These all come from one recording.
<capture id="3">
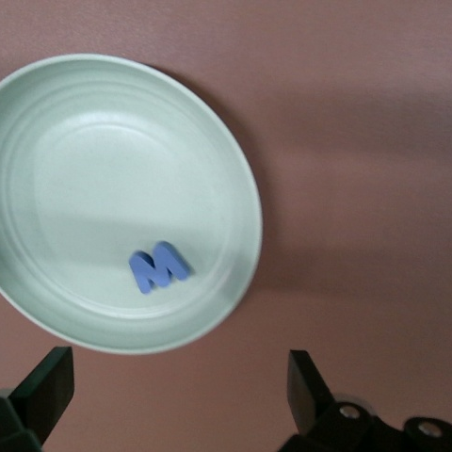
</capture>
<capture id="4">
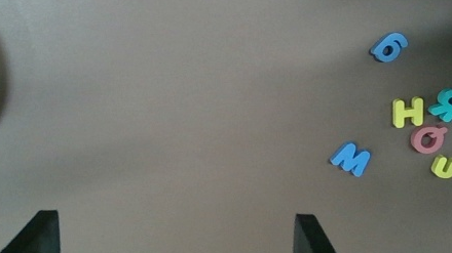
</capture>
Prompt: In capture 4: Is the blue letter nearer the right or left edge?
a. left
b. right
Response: b

